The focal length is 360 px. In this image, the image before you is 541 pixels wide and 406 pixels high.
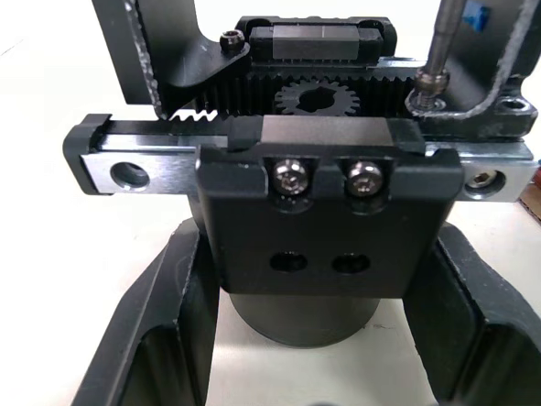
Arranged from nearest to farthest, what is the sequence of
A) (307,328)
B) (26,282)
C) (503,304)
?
(503,304), (307,328), (26,282)

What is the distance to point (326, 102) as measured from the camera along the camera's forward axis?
0.223ft

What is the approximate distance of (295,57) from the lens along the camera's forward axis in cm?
7.6

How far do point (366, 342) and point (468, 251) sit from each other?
0.04 m

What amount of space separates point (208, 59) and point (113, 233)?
0.08 metres

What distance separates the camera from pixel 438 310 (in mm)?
66

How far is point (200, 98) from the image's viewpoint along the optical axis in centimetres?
7.2

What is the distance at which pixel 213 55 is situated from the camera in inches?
2.82

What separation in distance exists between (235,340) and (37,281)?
6.5 cm

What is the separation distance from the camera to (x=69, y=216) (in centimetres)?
13.1

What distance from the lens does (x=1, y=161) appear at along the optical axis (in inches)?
6.20

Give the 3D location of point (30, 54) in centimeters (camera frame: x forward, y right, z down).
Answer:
(25.0, -16.8, -10.4)

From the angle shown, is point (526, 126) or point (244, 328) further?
point (244, 328)

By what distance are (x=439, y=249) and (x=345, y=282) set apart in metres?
0.02

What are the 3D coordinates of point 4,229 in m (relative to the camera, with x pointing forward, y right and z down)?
(0.128, -0.095, 0.009)

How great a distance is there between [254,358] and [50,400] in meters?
0.05

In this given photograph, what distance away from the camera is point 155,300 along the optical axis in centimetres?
6.1

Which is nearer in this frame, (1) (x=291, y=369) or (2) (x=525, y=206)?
(1) (x=291, y=369)

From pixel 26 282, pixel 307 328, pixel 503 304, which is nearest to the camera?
pixel 503 304

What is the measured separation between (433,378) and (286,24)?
0.256ft

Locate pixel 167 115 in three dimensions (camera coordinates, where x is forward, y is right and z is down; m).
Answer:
(0.062, -0.018, -0.015)

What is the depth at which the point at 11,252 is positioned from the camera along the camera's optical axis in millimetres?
121

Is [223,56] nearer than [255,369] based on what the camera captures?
Yes
